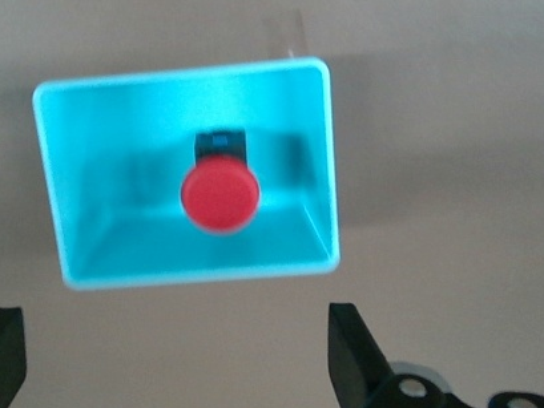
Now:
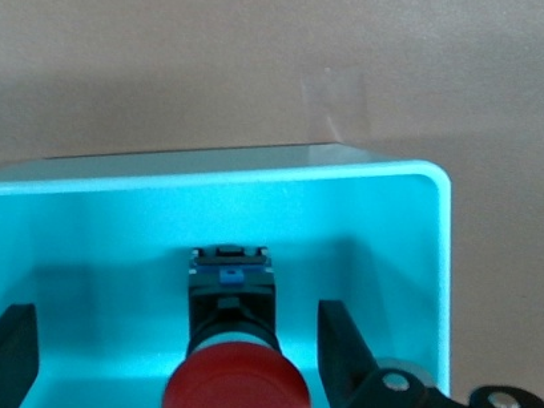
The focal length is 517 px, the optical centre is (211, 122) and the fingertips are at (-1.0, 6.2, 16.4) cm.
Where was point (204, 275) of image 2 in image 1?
[202, 139]
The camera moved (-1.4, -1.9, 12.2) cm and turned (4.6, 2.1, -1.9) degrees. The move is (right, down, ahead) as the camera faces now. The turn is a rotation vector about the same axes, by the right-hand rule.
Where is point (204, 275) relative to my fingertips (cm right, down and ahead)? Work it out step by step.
Same point in image 1: (202, 139)
Lens distortion: small
Without the rotation = (202, 139) rotated by (-4.6, -2.1, 1.9) degrees = (182, 180)
Parallax in y = 180 - 275 = -95 px
Pixels from centre = 180 - 122 = 58 px
Depth = (focal length × move down - pixels from centre × move ahead) / parallax = (517 × (-1.9) - 58 × 12.2) / (-95) = (-982.3 - 707.6) / (-95) = -1689.9 / (-95) = 17.8 cm
Right of the camera = (x - centre x) × depth / focal length = (204 - 211) × 17.8 / 517 = -0.2 cm
Down from the camera = (y - centre y) × depth / focal length = (275 - 122) × 17.8 / 517 = 5.3 cm
Offset = (right, down, depth) - fingertips = (-0.2, 5.3, 17.8) - (-1.0, 6.2, 16.4) = (0.8, -0.9, 1.4) cm
Would the fingertips close on that exact spot? maybe
